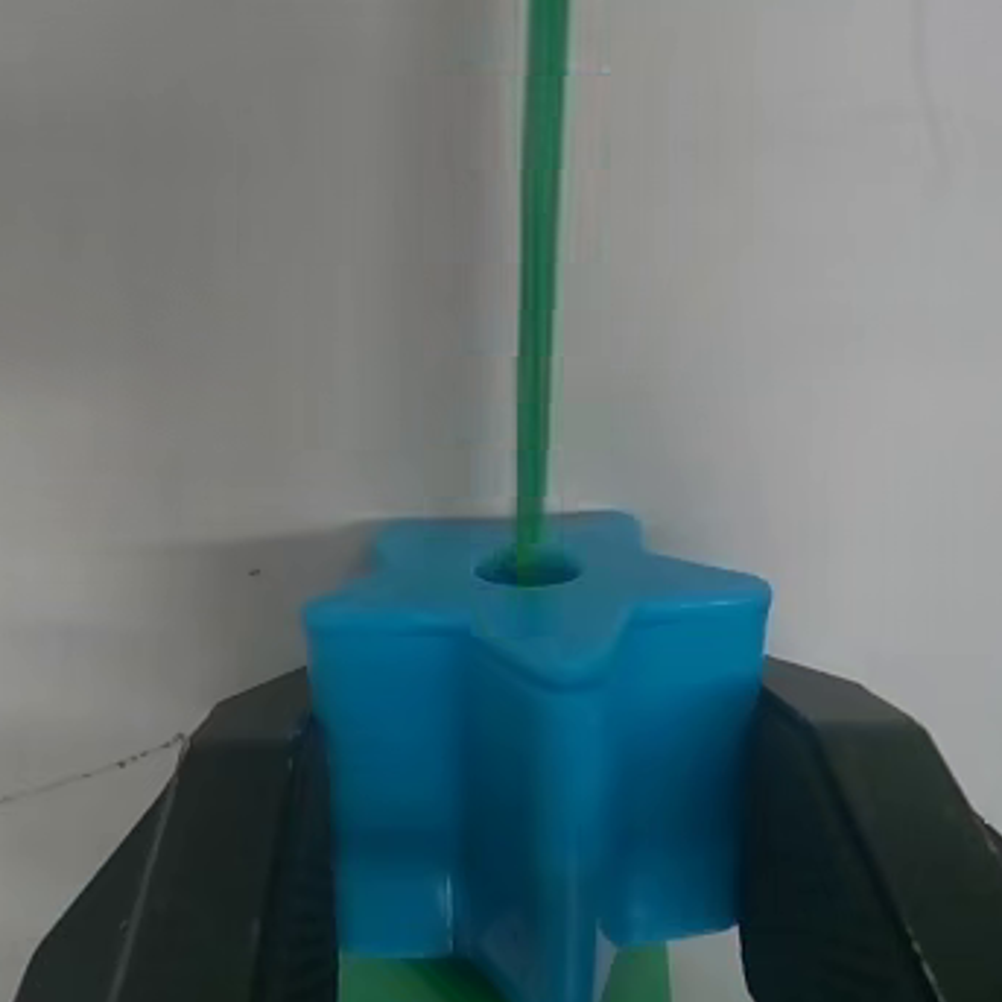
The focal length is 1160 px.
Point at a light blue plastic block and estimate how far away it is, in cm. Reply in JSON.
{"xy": [530, 737], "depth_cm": 7.6}
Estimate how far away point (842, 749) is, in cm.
7.4
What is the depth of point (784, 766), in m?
0.08
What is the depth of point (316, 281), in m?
0.09
